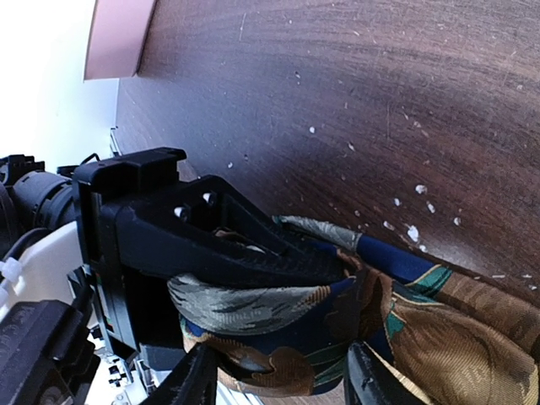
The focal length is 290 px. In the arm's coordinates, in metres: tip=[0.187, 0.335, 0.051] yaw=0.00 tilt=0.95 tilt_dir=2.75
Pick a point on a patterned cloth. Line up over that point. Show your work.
Patterned cloth: at (456, 337)
Going straight down, the gripper lands at: (278, 354)
Gap right in the picture ≈ 0.051 m
Gap up in the picture ≈ 0.012 m
Picture right, in the arm's axes = (cos(yaw), sin(yaw)) = (cos(0.00), sin(0.00)) = (1.000, 0.000)
Picture up, in the arm's axes = (-sin(yaw), cos(yaw)) = (0.000, 1.000)
Move = gap right × picture right + gap up × picture up = 0.051 × (1.000, 0.000) + 0.012 × (0.000, 1.000) = (0.051, 0.012) m
Target = tip + move = (0.187, 0.335) + (0.051, 0.012) = (0.238, 0.347) m
Distance to move = √(0.051² + 0.012²) = 0.052 m
Lined up before moving (within 0.02 m)? 0.052 ≥ 0.02, so no
